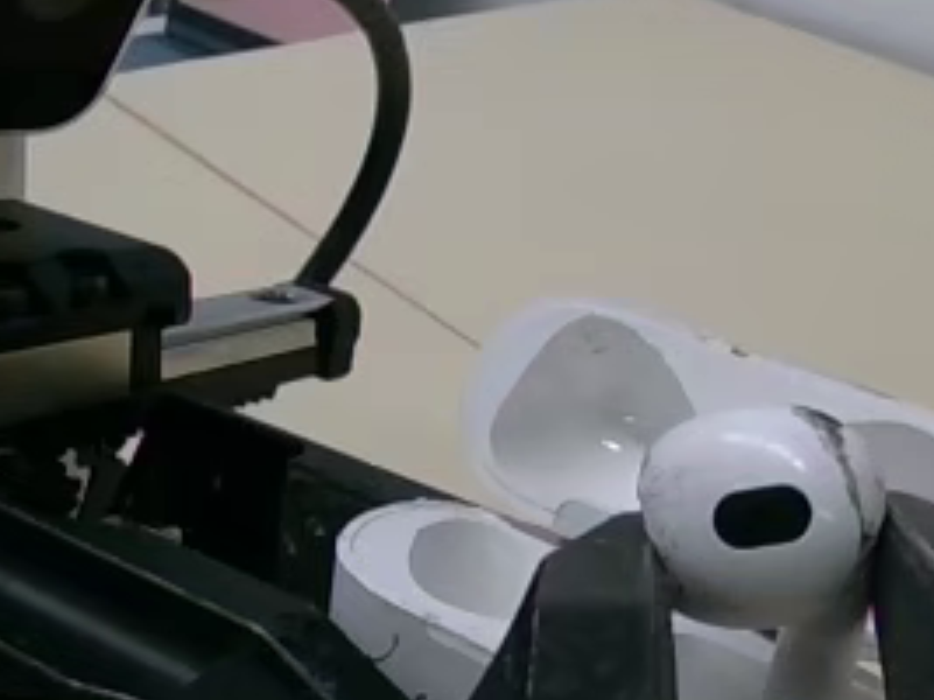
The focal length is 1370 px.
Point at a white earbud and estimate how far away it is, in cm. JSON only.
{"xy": [764, 498], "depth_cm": 9.0}
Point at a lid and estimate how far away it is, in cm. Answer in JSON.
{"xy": [575, 390], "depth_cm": 12.8}
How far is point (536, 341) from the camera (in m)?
0.12
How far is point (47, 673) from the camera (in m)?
0.10
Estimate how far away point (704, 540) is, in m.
0.09
